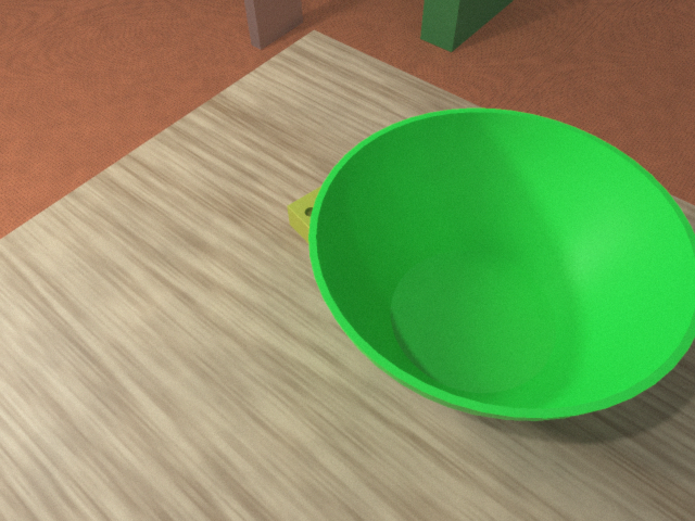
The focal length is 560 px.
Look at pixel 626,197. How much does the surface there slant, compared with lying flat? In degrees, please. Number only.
68
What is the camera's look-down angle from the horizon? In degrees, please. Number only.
54
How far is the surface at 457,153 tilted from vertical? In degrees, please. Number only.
24
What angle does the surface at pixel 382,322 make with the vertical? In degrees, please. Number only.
32
